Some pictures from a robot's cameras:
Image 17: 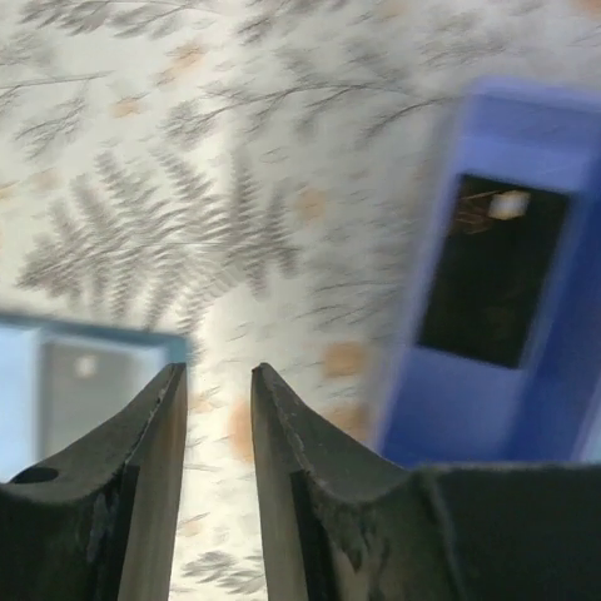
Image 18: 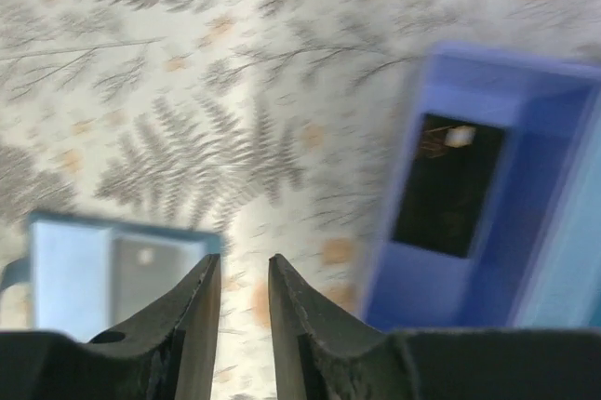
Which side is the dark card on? Right
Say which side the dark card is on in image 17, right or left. Right
